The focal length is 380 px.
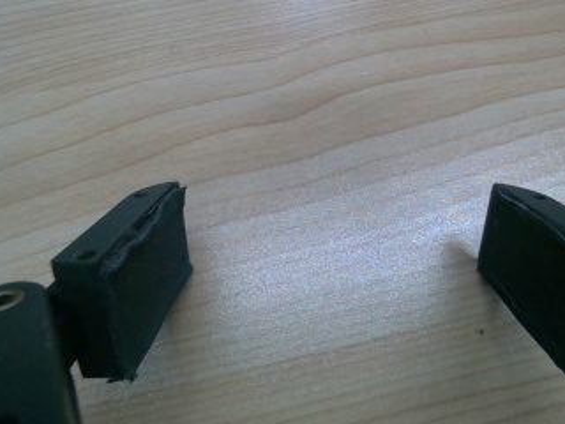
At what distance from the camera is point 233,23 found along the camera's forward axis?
0.483 ft

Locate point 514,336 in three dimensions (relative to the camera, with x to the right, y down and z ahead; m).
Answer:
(0.061, 0.033, 0.095)

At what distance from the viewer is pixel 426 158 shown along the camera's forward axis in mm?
118

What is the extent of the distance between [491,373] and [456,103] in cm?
8.5

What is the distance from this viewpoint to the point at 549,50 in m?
0.13

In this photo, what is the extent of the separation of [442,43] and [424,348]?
0.11 meters

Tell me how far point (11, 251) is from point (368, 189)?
0.344 ft

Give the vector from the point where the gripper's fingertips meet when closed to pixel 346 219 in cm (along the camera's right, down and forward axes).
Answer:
(0.6, 0.7, 0.5)

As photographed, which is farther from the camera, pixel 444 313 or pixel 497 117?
pixel 497 117

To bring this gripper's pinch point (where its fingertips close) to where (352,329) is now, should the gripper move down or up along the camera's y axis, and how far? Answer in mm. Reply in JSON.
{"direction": "down", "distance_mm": 35}

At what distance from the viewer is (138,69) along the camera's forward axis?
0.14m

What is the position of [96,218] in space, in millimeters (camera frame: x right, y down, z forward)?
(-55, 2, 117)

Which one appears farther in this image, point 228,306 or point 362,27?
point 362,27

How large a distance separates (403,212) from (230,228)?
0.168 ft

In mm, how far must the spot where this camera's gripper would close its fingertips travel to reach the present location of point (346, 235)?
13

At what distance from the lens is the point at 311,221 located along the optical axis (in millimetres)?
112

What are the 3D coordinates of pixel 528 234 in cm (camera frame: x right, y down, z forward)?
(4.7, 0.4, 6.9)

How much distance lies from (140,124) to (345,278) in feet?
0.27

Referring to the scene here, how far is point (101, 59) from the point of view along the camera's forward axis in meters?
0.14

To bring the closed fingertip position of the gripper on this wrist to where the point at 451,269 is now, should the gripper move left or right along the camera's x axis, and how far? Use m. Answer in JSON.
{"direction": "right", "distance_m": 0.034}

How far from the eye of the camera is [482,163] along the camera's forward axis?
0.382ft

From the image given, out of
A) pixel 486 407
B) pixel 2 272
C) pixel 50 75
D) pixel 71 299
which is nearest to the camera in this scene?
pixel 71 299

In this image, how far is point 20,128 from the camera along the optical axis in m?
0.13

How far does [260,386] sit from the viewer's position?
3.77 inches

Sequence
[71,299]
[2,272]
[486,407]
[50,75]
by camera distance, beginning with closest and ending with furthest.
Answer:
[71,299] < [486,407] < [2,272] < [50,75]

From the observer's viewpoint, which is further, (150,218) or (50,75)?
(50,75)

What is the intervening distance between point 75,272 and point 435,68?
12.8 centimetres
